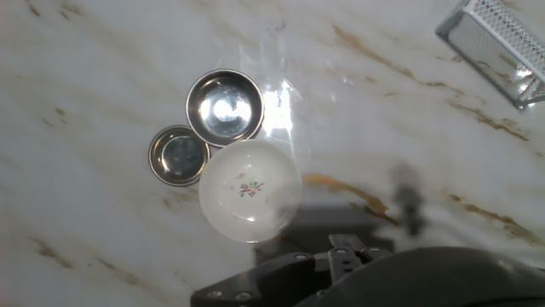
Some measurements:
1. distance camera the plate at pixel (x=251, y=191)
approximately 0.391 meters
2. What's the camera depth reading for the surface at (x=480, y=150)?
approximately 0.396 meters
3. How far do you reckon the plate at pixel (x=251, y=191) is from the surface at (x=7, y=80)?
approximately 0.277 meters
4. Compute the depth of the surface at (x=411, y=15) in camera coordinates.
approximately 0.396 meters
